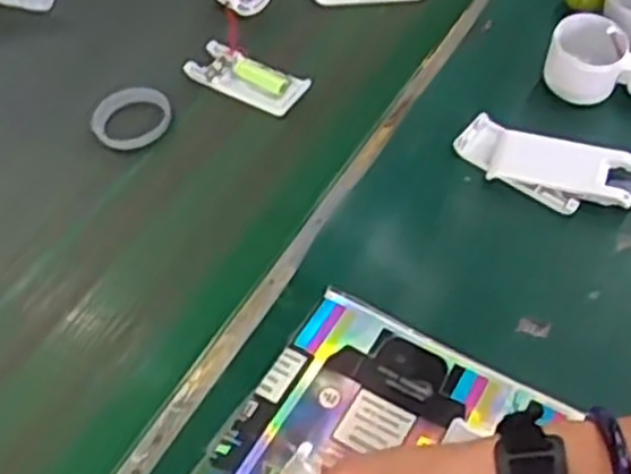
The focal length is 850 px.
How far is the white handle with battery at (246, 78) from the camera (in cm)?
72.3
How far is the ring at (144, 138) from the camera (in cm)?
70.1
